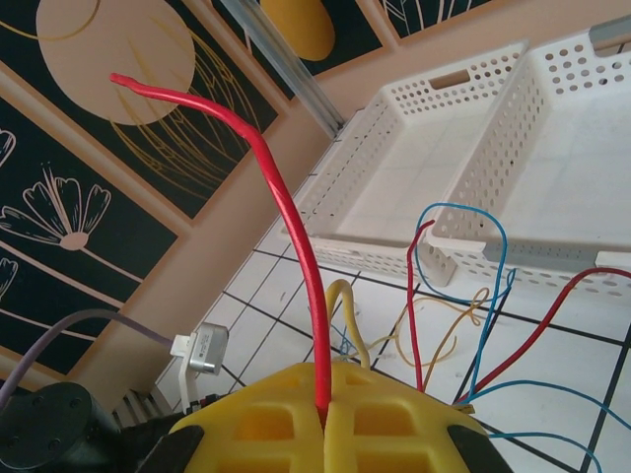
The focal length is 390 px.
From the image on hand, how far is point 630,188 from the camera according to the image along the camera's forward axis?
35.7 centimetres

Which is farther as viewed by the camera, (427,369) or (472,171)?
(472,171)

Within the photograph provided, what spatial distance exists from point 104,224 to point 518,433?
680 mm

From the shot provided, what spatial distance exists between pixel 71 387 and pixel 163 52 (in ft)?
2.12

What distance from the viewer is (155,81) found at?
28.21 inches

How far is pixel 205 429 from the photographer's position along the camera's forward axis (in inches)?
2.51

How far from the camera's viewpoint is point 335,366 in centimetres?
8.6

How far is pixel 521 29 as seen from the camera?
1.778 feet

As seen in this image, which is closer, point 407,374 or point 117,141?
point 407,374

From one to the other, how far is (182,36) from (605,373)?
2.672 ft

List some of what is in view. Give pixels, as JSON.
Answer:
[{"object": "red cable", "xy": [288, 210]}, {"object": "yellow cable", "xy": [347, 306]}]

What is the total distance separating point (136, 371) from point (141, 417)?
0.11m

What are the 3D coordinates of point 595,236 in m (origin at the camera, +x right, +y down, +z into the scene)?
(0.254, -0.004, 0.349)

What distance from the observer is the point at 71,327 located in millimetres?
666

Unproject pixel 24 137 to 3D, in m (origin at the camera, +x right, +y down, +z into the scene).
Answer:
(-0.458, -0.162, 0.606)

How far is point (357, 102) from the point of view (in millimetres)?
861

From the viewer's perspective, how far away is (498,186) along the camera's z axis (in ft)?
1.41

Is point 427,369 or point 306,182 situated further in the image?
point 306,182
